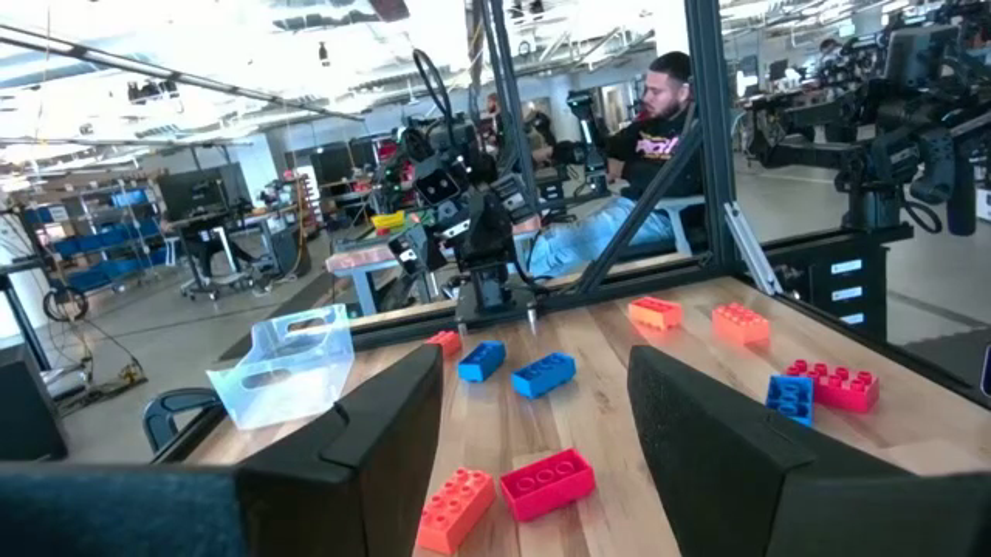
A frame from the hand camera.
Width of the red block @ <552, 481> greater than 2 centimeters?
Yes.
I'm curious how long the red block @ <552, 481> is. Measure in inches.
2.6 inches.
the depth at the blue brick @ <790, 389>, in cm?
41.0 centimeters.
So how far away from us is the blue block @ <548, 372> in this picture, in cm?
53.3 centimeters.
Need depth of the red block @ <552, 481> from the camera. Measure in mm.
362 millimeters.
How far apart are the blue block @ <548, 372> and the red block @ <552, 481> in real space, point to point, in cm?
17.8 centimeters.
